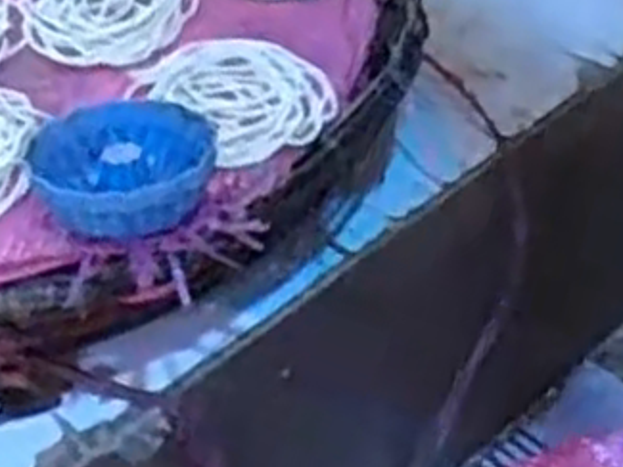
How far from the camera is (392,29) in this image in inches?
19.18

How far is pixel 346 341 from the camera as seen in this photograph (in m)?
0.525

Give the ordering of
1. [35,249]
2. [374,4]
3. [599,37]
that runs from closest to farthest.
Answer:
[35,249]
[374,4]
[599,37]

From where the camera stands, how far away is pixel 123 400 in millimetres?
460

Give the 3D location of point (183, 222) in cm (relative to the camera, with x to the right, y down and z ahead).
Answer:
(-4.1, -0.4, 40.9)

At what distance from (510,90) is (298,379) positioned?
163mm

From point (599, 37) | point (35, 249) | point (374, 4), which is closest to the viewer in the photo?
point (35, 249)

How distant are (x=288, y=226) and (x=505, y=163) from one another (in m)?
0.104

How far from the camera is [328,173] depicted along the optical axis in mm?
524

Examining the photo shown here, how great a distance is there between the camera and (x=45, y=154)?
0.417 m

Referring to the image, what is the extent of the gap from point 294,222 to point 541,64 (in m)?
0.149

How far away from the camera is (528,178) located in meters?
0.564

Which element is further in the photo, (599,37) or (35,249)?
(599,37)

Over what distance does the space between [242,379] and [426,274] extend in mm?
106

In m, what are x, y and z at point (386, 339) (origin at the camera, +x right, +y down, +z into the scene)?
(0.032, 0.046, 0.548)

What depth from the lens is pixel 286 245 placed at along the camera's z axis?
0.507m

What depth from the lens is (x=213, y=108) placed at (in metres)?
0.450

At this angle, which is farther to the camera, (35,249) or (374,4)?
(374,4)

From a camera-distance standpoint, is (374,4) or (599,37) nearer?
(374,4)

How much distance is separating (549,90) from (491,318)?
11.5cm

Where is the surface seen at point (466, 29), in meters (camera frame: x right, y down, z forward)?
(0.072, -0.095, 0.579)

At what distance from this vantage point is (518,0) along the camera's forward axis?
59.9cm

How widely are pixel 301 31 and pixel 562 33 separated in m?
0.158
